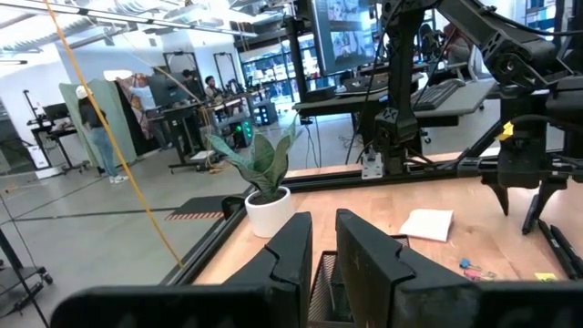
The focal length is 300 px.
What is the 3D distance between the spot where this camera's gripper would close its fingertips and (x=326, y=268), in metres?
0.245

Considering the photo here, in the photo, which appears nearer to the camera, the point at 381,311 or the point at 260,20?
the point at 381,311

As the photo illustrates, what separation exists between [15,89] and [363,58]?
6.203 meters

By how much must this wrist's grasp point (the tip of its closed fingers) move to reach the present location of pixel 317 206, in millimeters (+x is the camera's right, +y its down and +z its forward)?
(44, 71, 574)

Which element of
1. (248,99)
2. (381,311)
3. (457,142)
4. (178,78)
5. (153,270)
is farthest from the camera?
(248,99)

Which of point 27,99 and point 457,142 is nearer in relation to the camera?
point 457,142

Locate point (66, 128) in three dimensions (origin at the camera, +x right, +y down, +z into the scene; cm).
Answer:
(-402.0, -67.7, 515.2)

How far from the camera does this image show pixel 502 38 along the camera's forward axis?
0.416 meters

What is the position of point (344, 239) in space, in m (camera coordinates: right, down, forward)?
(0.016, 0.022, 0.091)

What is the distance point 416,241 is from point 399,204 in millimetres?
136

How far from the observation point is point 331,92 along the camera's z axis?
1373 mm

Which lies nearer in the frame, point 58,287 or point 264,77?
point 58,287

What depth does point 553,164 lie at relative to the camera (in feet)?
1.383

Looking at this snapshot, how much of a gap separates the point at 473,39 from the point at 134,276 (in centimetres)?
239.2

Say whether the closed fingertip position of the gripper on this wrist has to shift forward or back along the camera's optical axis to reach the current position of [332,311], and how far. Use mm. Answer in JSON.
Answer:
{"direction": "forward", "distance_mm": 214}

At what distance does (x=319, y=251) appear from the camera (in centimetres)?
51.6

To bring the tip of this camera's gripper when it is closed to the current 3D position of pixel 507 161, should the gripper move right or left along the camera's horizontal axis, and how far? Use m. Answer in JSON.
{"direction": "right", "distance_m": 0.309}

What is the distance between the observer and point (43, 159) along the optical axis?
5243mm

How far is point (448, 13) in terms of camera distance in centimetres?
48.2

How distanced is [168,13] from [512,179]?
5.885 meters

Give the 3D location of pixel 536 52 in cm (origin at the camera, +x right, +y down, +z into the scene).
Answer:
(33.4, -15.9, 40.3)

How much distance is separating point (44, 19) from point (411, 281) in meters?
6.742

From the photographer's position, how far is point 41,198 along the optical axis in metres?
4.433

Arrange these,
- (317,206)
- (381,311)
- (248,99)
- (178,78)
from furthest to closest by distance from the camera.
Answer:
(248,99) > (178,78) > (317,206) > (381,311)

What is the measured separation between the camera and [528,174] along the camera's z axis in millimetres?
419

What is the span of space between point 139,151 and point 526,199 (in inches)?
220.99

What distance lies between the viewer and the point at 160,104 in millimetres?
4340
